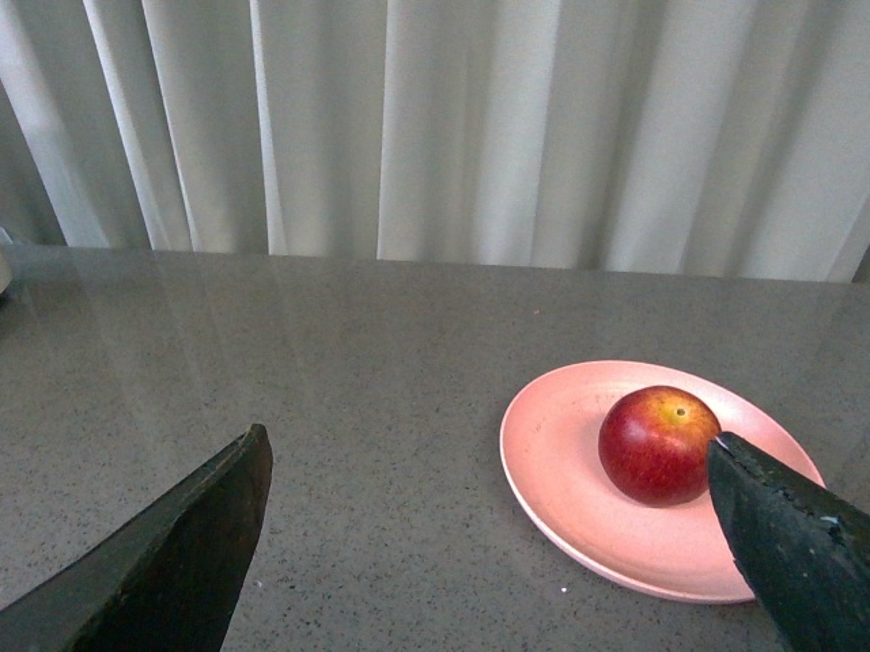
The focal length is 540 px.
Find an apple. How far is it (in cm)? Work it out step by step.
Position in the image: (657, 442)
Opposite edges: (642, 502), (671, 387)
Size in the image = √((671 − 642)² + (502 − 387)²) = 119 px
Physical size ≈ 8.1 cm
Depth = focal length × physical size / size in the image = 540 × 8.1 / 119 = 36.8 cm
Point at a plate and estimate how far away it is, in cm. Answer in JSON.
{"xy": [571, 488], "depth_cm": 39.5}
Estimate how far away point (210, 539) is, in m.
0.08
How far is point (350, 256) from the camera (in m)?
0.78
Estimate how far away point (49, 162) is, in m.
0.71
